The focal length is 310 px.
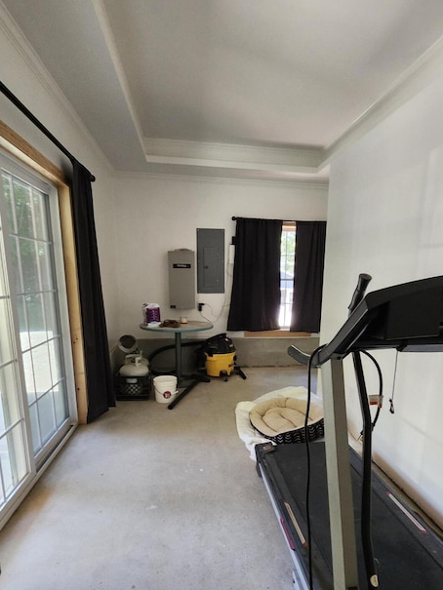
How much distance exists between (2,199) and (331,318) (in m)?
2.58

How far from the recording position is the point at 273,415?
2.58 metres

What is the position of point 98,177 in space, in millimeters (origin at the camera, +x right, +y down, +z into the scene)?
(-1277, -1183, 3623)

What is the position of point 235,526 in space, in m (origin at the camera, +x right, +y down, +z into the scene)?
(0.08, 1.30, 1.57)

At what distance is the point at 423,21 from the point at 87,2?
1858 millimetres

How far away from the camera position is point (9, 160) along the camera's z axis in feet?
6.81

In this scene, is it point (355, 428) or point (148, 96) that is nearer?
point (355, 428)

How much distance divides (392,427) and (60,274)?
2.79 m

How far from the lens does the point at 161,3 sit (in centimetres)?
204

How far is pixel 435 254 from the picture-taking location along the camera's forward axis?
1.78 metres

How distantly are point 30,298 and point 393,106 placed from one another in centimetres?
314

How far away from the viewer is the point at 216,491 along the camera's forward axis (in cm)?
185

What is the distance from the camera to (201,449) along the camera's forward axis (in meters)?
2.36

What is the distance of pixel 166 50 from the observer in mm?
2412

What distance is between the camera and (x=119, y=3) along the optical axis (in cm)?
204

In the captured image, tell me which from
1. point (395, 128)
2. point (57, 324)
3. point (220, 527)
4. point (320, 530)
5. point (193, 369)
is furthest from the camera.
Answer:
point (193, 369)

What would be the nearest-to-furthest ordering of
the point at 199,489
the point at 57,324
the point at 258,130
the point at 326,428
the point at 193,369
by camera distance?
1. the point at 326,428
2. the point at 199,489
3. the point at 57,324
4. the point at 258,130
5. the point at 193,369

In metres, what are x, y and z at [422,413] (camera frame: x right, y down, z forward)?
(1.23, 0.73, 1.74)

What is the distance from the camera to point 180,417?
9.59ft

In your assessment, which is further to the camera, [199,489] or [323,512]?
[199,489]

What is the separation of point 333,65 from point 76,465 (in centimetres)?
342

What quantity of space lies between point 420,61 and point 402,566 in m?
3.02
